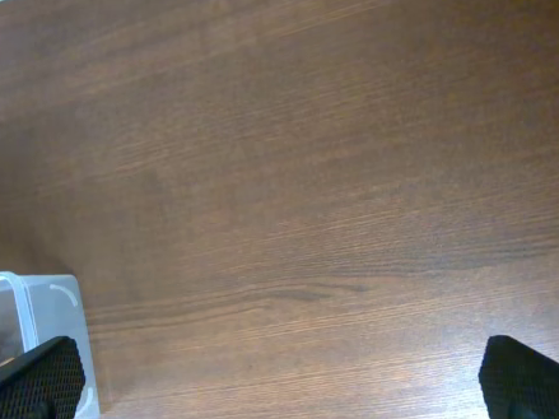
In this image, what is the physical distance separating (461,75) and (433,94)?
0.107 feet

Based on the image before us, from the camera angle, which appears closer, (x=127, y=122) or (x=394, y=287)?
(x=394, y=287)

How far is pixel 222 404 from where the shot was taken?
0.425 meters

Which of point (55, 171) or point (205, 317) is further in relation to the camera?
point (55, 171)

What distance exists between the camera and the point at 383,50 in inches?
16.55

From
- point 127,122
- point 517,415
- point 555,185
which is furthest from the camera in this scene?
point 127,122

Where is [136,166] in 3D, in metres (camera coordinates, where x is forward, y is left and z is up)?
(0.456, 0.158, 0.048)

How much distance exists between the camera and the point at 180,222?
444 mm

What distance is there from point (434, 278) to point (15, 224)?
1.530 feet

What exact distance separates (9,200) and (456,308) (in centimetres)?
50.5

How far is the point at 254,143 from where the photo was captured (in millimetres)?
436

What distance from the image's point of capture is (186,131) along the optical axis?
1.472 feet

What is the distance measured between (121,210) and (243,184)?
14.2 cm

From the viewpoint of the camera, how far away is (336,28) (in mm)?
429

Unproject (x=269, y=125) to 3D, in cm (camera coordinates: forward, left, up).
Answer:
(43.4, 1.1, 8.8)

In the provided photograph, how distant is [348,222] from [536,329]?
199 mm

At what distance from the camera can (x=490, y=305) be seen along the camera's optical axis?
390 millimetres

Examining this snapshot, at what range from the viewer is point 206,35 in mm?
452

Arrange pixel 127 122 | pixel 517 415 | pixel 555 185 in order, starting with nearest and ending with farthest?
pixel 517 415, pixel 555 185, pixel 127 122

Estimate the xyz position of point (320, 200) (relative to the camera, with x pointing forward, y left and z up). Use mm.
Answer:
(421, -41, 9)

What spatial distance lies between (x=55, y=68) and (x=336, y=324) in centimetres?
43.2

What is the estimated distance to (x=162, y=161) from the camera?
0.451 meters

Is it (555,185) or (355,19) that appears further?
(355,19)
